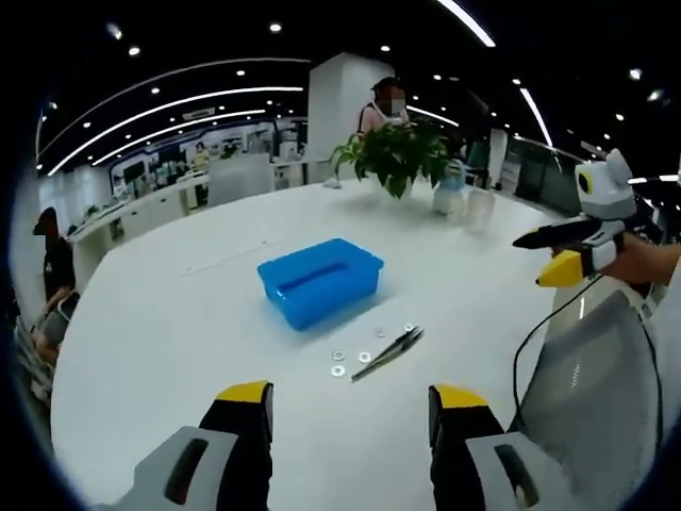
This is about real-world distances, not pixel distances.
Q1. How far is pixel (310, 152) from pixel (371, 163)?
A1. It's about 244.9 cm.

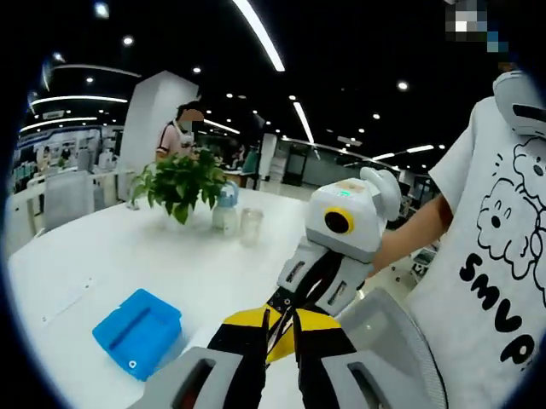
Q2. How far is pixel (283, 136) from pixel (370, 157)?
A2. It's about 283.8 cm.

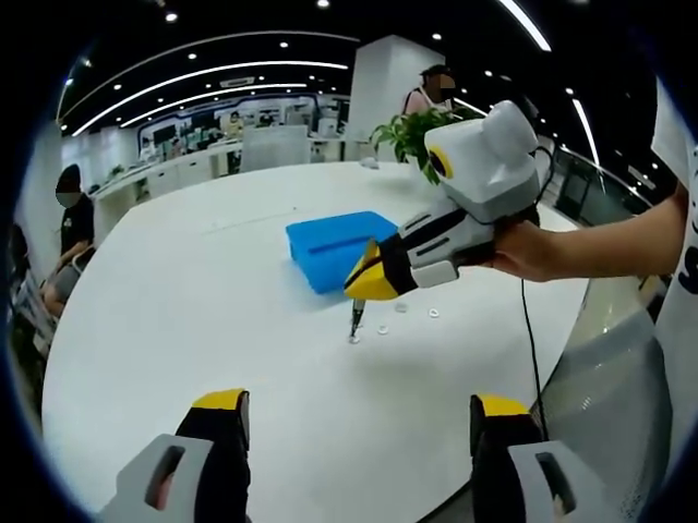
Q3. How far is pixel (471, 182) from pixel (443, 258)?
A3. It's about 5.6 cm.

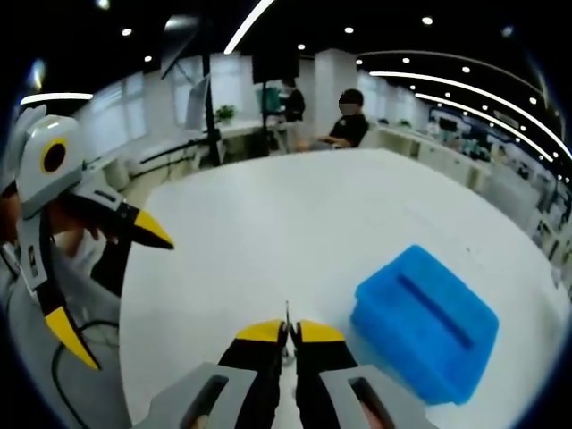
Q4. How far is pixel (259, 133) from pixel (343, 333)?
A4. It's about 205.4 cm.

